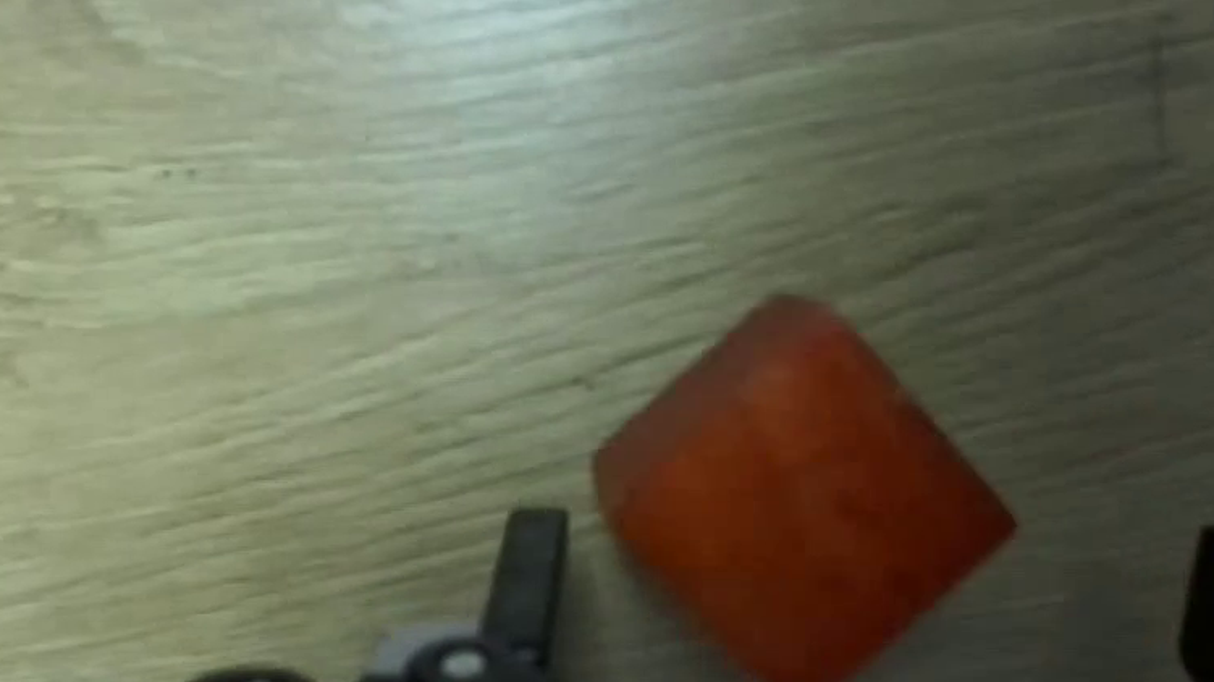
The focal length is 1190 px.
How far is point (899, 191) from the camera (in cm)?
17.9
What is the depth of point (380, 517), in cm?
18.5
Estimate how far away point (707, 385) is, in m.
0.166
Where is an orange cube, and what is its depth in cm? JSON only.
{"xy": [799, 508], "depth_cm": 15.3}
